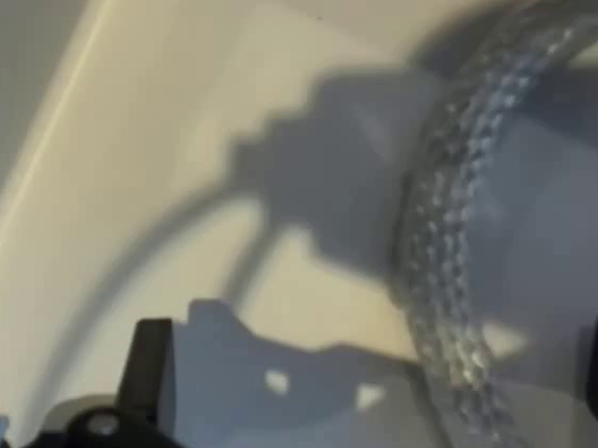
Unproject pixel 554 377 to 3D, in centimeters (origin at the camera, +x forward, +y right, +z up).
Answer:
(16.6, 5.4, -3.2)

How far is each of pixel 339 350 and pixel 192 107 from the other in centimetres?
6.6

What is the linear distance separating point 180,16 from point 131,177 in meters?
0.04

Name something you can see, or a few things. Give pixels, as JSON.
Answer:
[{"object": "silvery rope", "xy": [443, 190]}]

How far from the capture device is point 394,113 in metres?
0.17

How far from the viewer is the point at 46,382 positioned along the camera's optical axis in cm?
19.1

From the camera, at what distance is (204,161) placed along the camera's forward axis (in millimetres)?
184

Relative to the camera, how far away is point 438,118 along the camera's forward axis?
170 mm

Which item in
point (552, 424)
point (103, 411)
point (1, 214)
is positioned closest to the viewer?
point (103, 411)

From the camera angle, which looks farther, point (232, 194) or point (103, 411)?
point (232, 194)

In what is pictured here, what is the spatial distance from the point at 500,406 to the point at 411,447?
0.87 inches

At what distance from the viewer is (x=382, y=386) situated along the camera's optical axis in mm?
174

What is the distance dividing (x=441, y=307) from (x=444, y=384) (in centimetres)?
1.7

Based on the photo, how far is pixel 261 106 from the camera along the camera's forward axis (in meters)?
0.18

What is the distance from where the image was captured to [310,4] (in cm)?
17.9

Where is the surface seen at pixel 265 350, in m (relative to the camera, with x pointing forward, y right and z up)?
(0.180, -0.008, -0.030)

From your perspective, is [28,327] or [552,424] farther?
[28,327]

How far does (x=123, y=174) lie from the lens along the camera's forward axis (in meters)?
0.19
